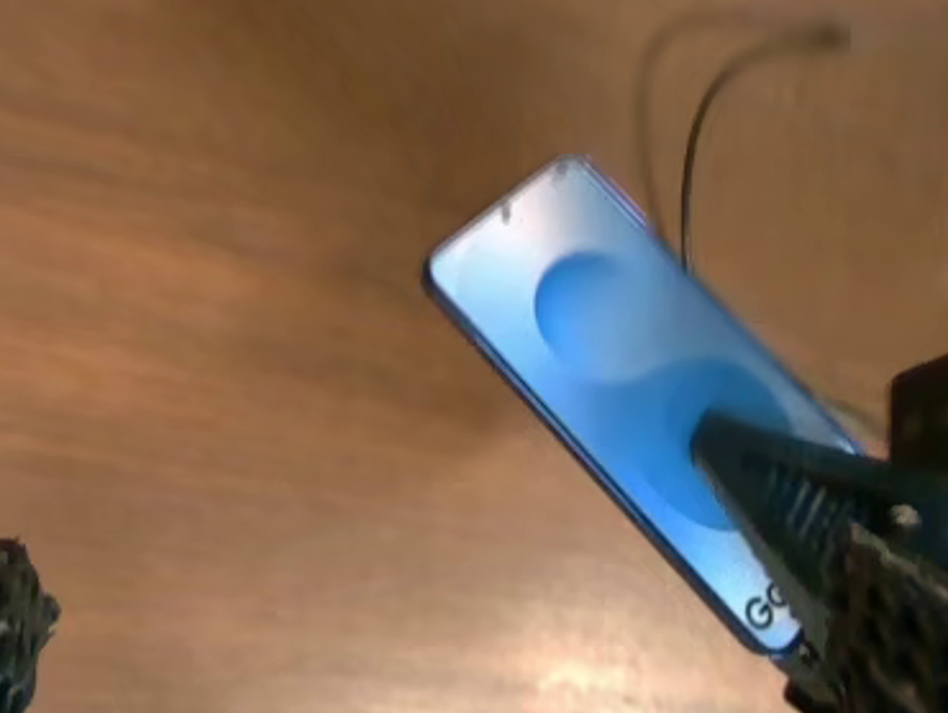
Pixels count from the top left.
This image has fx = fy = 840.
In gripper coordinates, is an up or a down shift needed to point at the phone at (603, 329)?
The gripper should go down.
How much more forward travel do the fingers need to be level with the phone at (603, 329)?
Roughly 6.4 in ahead of the tips.
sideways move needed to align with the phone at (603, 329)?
Best guess: 2.0 in right.
